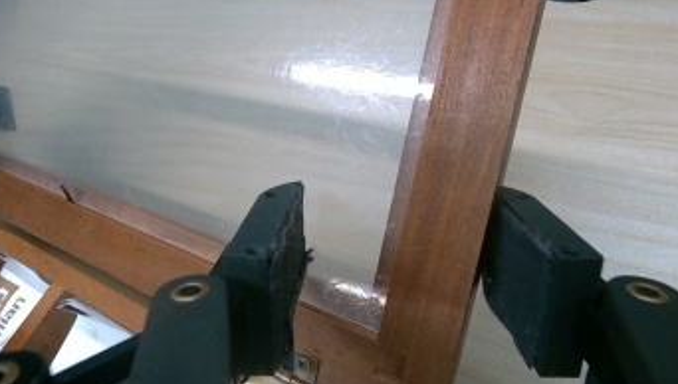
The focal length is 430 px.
Query: How far is pixel [387, 347] beyond pixel [673, 313] as seen from the camera, in inches? Spell it out.
Result: One inch
Query: From the camera, how far is pixel [675, 337], in inches? Spell it out.
Result: Two inches
Query: Looking at this photo, would you say pixel [125, 291] is nearer to the camera than pixel [542, 359]?
Result: Nope
Query: Work out how far pixel [66, 327] is from the camera's viewpoint. (in inches) Spell it out.
Result: Six inches
Query: What's the camera depth reading for pixel [389, 299], in inches? Spell it out.
Result: Three inches
